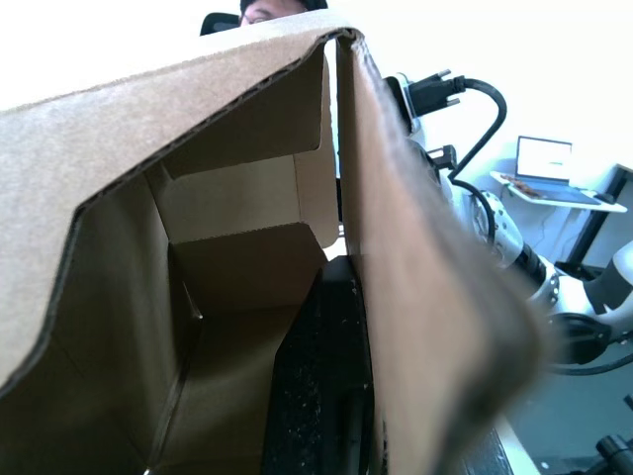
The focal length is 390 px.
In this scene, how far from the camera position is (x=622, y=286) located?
346 mm

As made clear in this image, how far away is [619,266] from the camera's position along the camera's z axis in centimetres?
35.1

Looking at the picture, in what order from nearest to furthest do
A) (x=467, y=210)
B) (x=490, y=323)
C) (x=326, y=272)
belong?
(x=490, y=323) → (x=326, y=272) → (x=467, y=210)

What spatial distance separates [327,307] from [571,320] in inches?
15.12

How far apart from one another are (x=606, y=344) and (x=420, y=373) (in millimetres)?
417

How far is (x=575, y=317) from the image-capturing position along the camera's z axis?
1.185 ft

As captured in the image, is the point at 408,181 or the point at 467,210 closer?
the point at 408,181

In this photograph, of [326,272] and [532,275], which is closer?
[326,272]

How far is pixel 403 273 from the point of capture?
0.170ft

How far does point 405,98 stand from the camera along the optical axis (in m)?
0.245

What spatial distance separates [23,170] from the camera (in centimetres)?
5.6

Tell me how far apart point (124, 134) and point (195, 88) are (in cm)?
1.2

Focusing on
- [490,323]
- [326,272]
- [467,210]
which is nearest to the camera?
[490,323]

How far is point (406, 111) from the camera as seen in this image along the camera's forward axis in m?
0.250

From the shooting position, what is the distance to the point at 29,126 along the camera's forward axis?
0.196ft

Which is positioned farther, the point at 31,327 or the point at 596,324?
the point at 596,324

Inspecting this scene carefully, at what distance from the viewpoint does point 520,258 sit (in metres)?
0.348

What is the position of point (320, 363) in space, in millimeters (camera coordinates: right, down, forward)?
(1, 20, 59)

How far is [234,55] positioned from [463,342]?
0.045 metres

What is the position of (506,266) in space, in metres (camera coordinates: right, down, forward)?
(0.171, 0.028, 0.349)

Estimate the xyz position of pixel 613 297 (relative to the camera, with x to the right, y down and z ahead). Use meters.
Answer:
(0.273, 0.057, 0.352)

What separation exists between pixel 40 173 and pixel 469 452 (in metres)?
0.067

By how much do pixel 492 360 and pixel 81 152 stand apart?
0.058 metres
